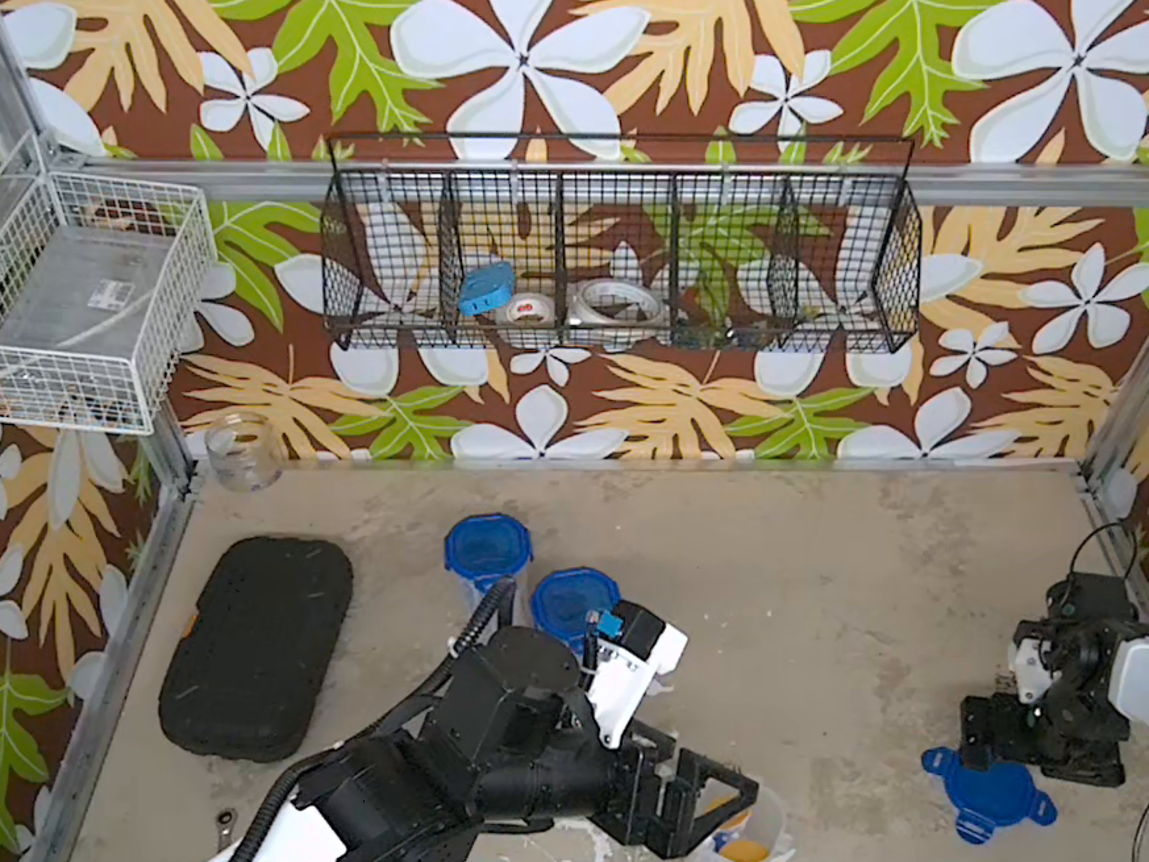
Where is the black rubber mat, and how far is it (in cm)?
(245, 673), 96.4 cm
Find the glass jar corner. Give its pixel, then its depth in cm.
(248, 453), 124.3 cm
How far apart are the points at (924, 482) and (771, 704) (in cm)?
40.3
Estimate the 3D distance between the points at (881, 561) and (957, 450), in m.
0.231
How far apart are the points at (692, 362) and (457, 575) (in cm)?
41.3
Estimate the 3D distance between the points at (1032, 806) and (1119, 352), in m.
0.559
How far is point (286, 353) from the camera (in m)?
1.141
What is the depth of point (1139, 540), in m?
1.198
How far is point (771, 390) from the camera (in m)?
1.180
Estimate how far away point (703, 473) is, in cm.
124.9
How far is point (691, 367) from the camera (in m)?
1.164
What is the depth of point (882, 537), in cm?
117.1
